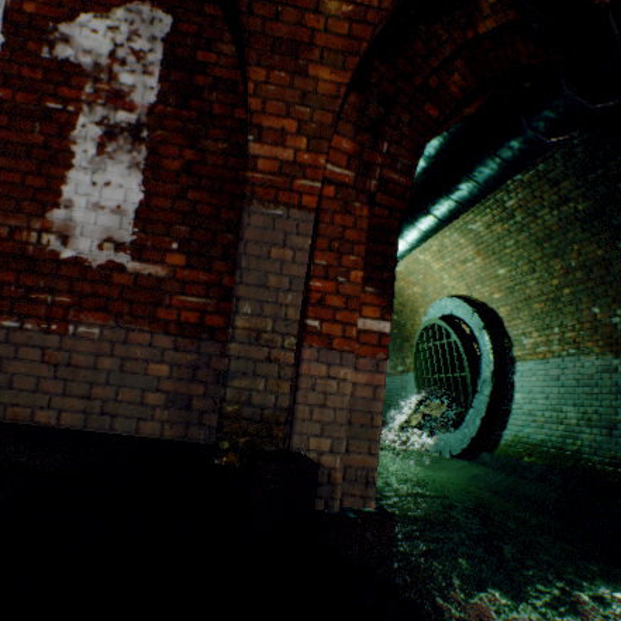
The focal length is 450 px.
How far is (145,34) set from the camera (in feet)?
10.5

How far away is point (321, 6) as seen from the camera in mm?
2973

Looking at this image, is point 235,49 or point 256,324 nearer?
point 256,324

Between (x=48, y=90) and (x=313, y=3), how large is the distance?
1.81 metres

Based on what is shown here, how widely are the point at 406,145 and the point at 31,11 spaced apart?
8.93ft

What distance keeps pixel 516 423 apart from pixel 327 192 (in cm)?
637

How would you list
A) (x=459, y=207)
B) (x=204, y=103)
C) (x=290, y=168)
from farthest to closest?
(x=459, y=207), (x=204, y=103), (x=290, y=168)

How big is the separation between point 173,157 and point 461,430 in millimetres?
7753

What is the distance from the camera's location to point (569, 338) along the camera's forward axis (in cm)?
691

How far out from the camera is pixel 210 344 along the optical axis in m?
2.90

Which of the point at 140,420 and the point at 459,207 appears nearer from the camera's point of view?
the point at 140,420

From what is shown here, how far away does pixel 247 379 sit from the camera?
2.72 m

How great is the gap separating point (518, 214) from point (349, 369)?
5.44 m

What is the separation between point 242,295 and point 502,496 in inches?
228

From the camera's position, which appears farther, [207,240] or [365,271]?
[365,271]

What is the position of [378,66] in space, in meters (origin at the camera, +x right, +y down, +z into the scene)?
(0.47, -1.70, 3.34)

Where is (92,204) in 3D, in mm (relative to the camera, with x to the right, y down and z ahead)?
(-1427, -681, 2913)

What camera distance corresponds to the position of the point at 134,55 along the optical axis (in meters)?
3.15

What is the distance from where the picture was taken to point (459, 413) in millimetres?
9281

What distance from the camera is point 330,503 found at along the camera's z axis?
2766 millimetres

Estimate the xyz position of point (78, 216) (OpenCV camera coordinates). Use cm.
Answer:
(-151, -60, 288)

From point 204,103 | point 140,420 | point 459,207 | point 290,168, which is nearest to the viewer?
point 140,420

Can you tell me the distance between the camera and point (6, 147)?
2.87 metres
